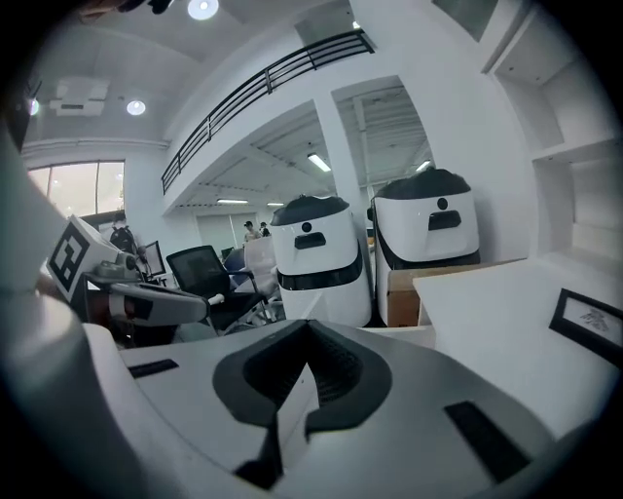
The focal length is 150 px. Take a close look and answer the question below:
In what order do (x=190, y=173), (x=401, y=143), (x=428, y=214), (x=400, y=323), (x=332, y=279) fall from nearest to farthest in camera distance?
(x=400, y=323), (x=428, y=214), (x=332, y=279), (x=190, y=173), (x=401, y=143)

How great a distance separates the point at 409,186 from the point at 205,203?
6004 mm

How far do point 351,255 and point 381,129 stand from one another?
3.112 meters

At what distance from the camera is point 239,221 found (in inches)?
238.32

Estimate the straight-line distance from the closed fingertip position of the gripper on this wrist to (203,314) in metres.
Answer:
0.113

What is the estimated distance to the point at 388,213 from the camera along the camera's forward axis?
68.5 centimetres

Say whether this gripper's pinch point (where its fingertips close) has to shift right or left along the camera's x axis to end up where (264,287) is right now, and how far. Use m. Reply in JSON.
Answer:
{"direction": "left", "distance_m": 0.454}

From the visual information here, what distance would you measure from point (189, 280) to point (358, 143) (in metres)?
3.724

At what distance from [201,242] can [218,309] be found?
494.1 cm

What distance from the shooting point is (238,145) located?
188.1 cm

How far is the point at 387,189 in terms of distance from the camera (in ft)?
2.252

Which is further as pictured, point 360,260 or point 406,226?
point 360,260

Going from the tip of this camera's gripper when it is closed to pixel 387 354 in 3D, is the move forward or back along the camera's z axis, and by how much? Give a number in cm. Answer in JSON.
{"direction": "back", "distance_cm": 5.0}

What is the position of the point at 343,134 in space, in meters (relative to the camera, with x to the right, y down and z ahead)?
(0.322, -1.137, 1.280)

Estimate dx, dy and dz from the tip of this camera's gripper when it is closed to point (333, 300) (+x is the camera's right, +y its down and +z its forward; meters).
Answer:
(0.131, 0.259, 0.698)

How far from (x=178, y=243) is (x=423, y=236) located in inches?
229.50

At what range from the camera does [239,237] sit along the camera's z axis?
6120 mm

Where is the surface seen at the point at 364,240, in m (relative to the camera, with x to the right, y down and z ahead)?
(0.416, -0.045, 1.117)

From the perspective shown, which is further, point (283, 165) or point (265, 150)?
point (283, 165)

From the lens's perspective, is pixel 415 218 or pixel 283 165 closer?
pixel 415 218

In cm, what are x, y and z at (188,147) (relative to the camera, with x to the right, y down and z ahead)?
(-305.5, -243.8, 258.5)

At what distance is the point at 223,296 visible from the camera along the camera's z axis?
45.19 inches

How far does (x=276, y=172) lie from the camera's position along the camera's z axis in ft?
12.459

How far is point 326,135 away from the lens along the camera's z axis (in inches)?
52.83

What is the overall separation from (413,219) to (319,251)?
1.599 ft

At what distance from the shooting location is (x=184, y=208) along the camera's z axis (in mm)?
4204

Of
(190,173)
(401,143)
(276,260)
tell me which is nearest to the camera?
(276,260)
